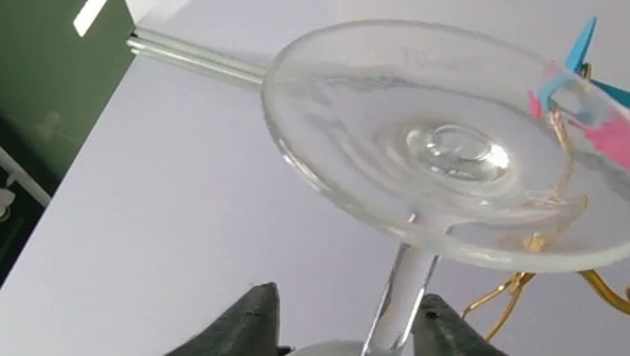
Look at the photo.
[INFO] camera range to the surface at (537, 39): 29.5 inches
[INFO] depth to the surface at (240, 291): 35.3 inches
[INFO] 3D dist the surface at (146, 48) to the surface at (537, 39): 23.3 inches
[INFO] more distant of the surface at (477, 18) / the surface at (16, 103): the surface at (16, 103)
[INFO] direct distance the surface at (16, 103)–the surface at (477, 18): 57.3 inches
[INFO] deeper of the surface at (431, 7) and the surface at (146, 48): the surface at (146, 48)
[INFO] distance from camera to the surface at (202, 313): 34.8 inches
